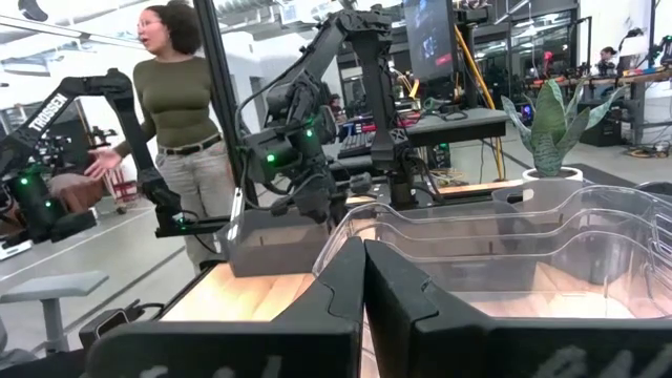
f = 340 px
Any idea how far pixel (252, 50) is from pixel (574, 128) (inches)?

About 187.9 inches apart.

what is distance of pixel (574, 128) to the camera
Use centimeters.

Pixel (574, 128) sits about 57.4 centimeters away.

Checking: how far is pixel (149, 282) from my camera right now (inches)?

I'd say 101.1 inches.

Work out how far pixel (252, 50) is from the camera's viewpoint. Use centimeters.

Looks like 471.2 centimeters.

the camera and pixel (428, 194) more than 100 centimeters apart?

no

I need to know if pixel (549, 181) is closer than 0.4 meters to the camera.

no

